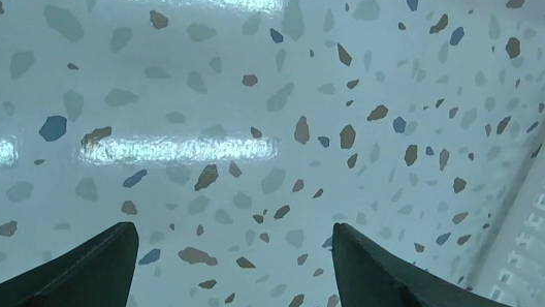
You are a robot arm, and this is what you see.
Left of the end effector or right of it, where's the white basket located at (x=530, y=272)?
right

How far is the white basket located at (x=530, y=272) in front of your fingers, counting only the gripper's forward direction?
around 0.099 m

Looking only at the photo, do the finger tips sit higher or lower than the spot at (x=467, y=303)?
higher

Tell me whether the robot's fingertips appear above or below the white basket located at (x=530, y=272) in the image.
above

